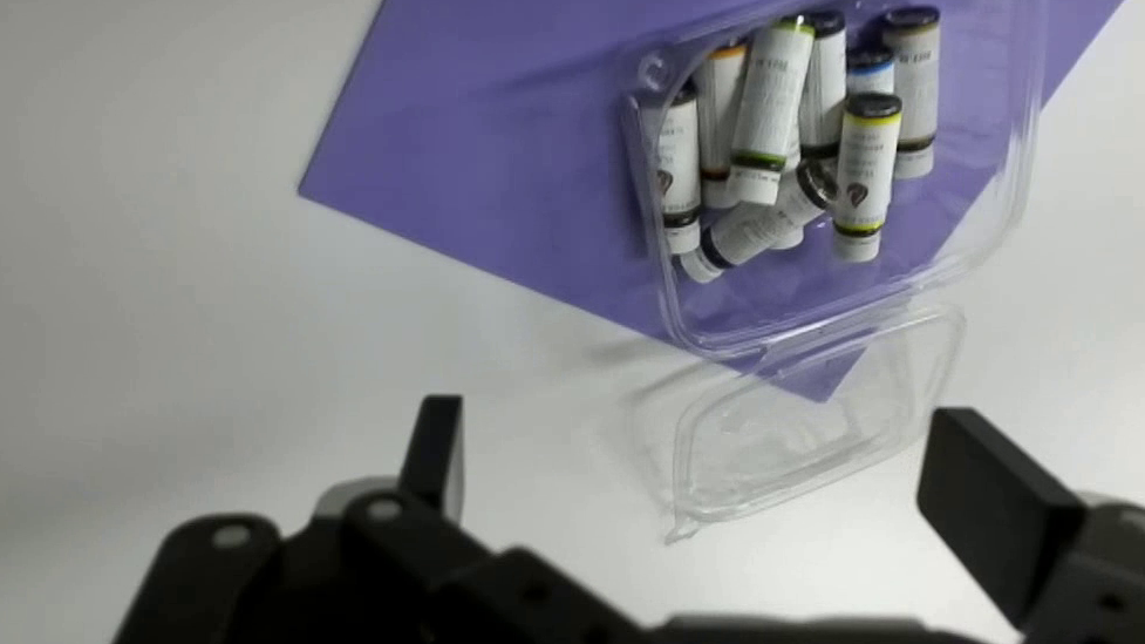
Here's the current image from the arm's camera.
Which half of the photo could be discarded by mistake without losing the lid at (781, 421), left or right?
Left.

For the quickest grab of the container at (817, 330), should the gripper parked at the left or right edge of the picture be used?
Right.

